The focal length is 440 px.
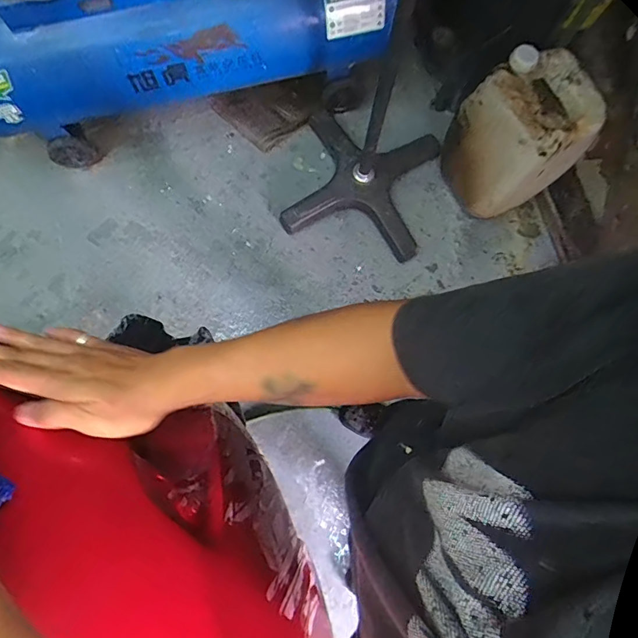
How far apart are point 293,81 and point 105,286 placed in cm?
96.8

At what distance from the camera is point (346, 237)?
1516mm

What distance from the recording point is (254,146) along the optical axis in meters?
1.623

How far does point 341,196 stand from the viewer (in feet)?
4.887

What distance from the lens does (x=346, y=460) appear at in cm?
136.2

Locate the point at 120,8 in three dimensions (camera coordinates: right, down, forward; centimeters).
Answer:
(-52.6, -82.1, 116.0)

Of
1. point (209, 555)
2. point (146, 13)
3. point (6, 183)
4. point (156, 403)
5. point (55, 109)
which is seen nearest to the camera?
point (156, 403)

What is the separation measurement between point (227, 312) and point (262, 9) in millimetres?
891

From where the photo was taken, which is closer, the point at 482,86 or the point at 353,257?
the point at 482,86

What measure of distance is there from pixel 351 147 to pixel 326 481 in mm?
1111

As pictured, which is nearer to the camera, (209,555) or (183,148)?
(209,555)

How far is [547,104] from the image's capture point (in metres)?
1.202

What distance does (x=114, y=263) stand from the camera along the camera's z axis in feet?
4.916

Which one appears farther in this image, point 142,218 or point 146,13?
point 142,218

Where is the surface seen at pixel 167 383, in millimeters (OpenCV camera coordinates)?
(-137, 59, 397)

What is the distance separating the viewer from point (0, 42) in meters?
1.185

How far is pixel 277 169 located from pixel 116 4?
0.660m

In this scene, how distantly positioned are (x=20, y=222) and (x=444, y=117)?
1604mm

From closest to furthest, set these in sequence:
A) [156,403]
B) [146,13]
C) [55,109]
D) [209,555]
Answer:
[156,403], [209,555], [146,13], [55,109]

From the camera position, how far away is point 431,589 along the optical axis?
30.8 centimetres

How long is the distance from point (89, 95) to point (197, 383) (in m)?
1.318

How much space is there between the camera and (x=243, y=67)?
1.343 meters

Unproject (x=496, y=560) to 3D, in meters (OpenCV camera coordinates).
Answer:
(0.100, 0.136, 0.246)
